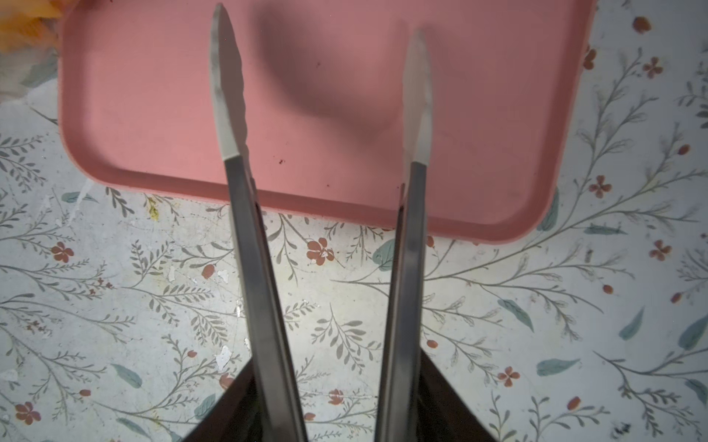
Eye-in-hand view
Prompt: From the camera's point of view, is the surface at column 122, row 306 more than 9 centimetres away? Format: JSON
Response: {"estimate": true}

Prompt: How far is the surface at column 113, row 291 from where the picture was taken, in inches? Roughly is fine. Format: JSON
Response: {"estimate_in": 7}

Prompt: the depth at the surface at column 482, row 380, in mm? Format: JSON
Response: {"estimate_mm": 182}

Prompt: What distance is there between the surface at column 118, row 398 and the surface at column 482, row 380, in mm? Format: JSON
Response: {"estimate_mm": 270}

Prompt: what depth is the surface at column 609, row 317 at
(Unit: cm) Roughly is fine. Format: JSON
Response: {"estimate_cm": 18}

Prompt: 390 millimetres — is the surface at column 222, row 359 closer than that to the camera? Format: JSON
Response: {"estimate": true}

